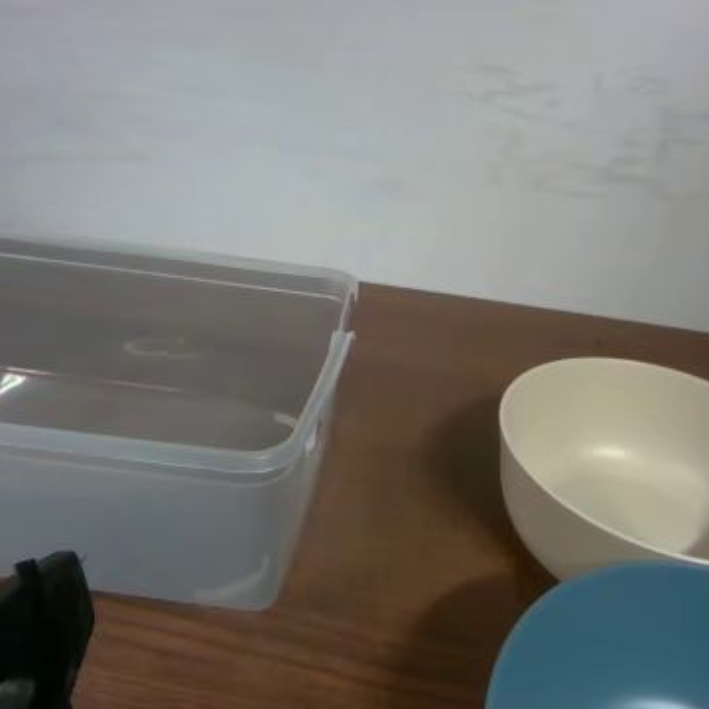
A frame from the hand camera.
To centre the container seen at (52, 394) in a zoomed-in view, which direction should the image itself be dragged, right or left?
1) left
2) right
2) right
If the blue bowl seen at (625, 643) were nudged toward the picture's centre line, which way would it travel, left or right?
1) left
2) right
1) left
